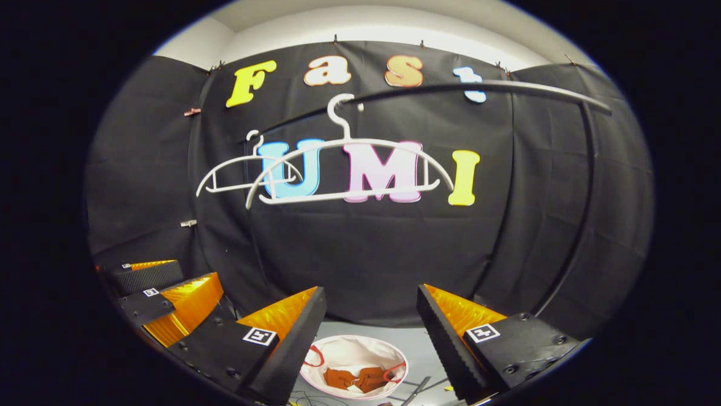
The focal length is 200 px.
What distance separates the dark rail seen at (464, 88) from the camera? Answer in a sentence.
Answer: Seen from the camera, the dark rail seen at (464, 88) lies at a depth of 0.166 metres.
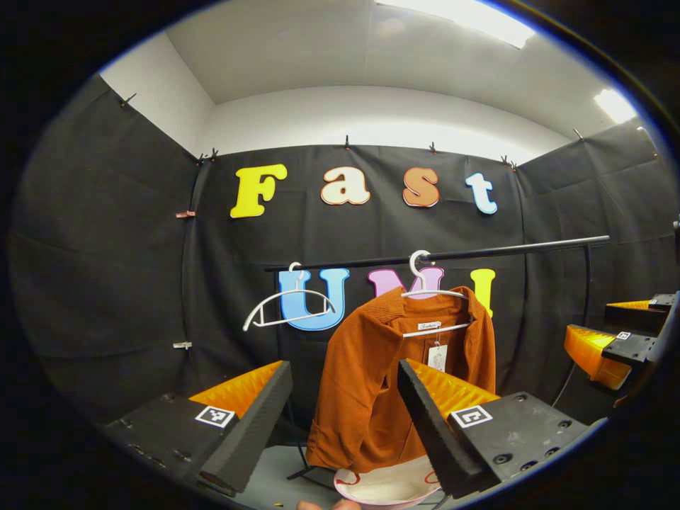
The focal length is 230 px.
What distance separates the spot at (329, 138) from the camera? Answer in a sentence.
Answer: Seen from the camera, the spot at (329, 138) lies at a depth of 1.182 metres.
